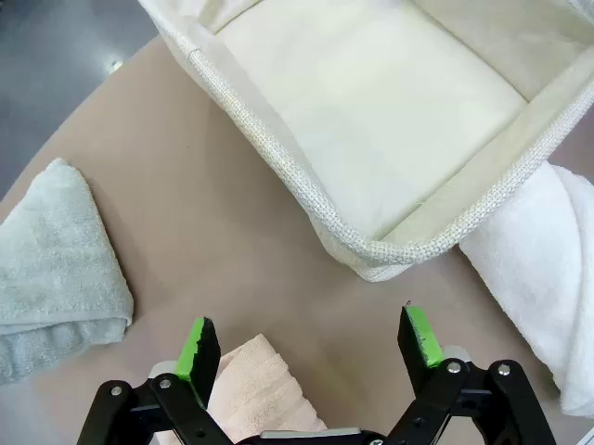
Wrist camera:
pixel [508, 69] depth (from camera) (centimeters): 22
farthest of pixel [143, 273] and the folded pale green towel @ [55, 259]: pixel [143, 273]
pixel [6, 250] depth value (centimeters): 16
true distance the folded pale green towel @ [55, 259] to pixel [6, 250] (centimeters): 4
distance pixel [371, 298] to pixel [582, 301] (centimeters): 15
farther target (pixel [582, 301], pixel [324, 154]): pixel [324, 154]
